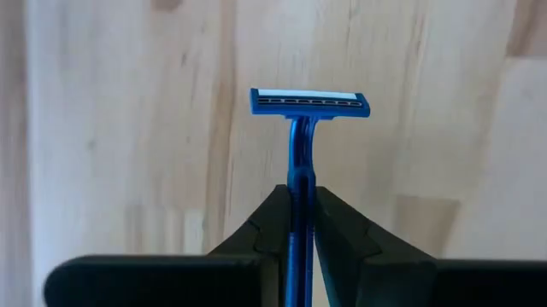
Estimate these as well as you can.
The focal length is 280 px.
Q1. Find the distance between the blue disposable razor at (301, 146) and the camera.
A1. 9.7 centimeters

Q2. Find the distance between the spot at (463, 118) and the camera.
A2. 12.8 centimeters

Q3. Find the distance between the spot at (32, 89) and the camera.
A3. 12.9 centimeters

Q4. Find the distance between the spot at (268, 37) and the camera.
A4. 12.5 centimeters

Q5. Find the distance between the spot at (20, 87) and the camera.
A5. 12.9 centimeters

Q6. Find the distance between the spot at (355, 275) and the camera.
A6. 6.4 centimeters

